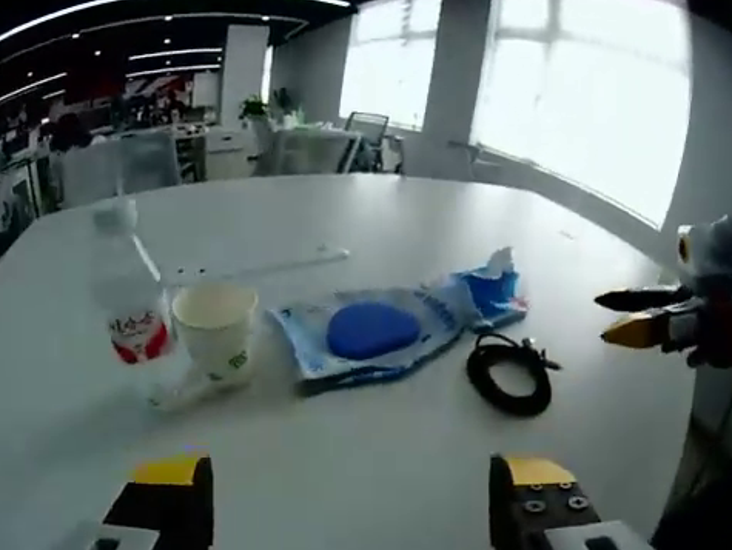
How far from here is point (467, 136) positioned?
2.451 meters

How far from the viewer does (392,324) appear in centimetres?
35.1

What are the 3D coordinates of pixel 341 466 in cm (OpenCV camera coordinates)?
(-1.9, 14.5, 21.8)

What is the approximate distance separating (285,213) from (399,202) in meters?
0.281

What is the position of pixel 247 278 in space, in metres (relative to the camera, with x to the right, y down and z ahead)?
(-0.164, 0.002, 0.430)

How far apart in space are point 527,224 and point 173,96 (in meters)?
5.690

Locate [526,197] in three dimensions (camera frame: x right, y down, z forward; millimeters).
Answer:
(578, -290, 1062)

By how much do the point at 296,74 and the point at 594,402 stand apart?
600.1 centimetres

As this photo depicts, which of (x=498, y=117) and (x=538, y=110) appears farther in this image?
(x=498, y=117)

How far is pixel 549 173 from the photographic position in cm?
191.1

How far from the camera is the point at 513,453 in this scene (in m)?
0.231

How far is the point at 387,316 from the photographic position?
14.18 inches

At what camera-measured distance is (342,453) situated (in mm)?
227

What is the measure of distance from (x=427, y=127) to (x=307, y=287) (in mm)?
2864

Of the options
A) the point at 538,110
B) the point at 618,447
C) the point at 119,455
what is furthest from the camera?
the point at 538,110

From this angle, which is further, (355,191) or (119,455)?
(355,191)

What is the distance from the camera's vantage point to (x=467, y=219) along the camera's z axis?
0.735m

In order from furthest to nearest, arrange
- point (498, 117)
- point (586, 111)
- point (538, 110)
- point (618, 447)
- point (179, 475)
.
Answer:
point (498, 117)
point (538, 110)
point (586, 111)
point (618, 447)
point (179, 475)

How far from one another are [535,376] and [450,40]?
3.040 metres

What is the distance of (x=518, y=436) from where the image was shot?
0.246m

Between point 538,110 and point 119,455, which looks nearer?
point 119,455

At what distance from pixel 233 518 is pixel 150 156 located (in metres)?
1.180

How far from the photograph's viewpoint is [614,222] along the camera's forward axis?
5.078 ft
